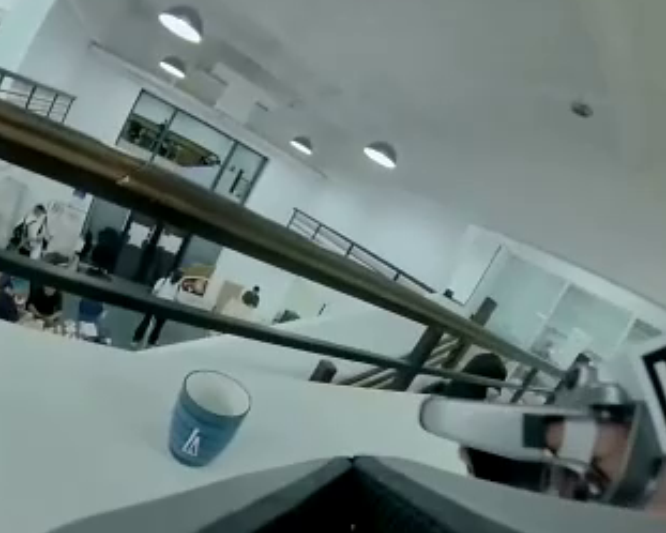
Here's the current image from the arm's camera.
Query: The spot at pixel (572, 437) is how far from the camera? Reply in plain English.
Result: Depth: 5.5 inches.
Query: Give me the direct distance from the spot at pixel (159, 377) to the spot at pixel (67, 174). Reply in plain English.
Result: Approximately 13.3 inches.
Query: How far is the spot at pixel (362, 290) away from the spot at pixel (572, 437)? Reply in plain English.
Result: roughly 25.7 inches
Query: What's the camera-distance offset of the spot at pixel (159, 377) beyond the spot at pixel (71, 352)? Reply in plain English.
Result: Roughly 2.4 inches.
